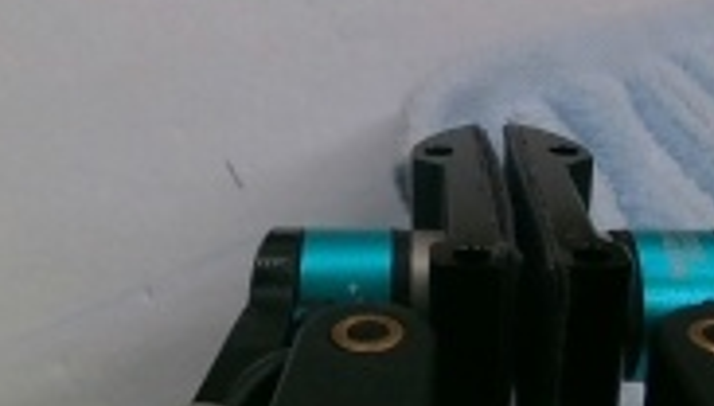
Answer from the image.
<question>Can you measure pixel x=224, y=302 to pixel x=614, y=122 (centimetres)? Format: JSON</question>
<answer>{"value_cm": 8.1}</answer>
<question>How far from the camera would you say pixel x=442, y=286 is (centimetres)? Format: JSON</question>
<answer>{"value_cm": 8.0}</answer>
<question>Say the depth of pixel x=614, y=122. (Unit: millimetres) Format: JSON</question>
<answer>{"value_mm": 159}</answer>
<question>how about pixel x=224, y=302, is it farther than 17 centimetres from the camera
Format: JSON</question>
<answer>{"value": false}</answer>
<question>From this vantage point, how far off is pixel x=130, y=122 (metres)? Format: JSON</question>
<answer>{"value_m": 0.143}</answer>
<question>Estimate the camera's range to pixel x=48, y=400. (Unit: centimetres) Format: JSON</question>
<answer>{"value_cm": 11.6}</answer>
